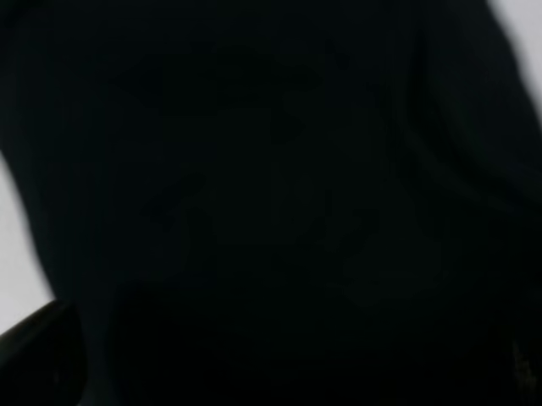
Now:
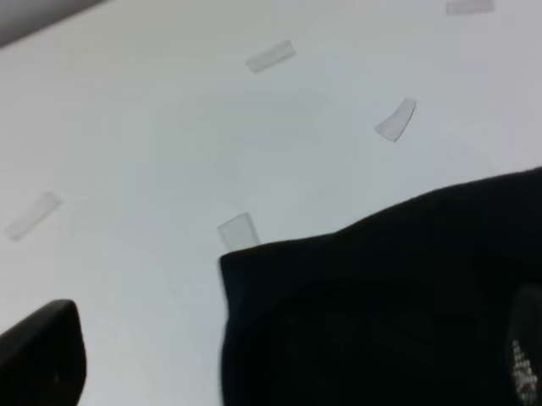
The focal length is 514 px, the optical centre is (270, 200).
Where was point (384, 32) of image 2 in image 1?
out of view
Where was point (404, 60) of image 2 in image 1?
out of view
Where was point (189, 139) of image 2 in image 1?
out of view
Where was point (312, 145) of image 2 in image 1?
out of view
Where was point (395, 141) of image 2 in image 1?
out of view
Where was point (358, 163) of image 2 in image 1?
out of view
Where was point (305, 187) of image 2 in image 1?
out of view
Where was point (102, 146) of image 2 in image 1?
out of view
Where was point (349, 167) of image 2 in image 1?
out of view
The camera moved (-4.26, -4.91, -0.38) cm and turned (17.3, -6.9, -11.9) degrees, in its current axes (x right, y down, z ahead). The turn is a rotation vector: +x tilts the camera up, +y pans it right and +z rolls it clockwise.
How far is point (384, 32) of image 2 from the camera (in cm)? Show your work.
Same point in image 1: out of view, so can't triangulate
Depth ≈ 32.7 cm
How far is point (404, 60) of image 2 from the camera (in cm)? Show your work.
Same point in image 1: out of view, so can't triangulate
Depth ≈ 31.2 cm
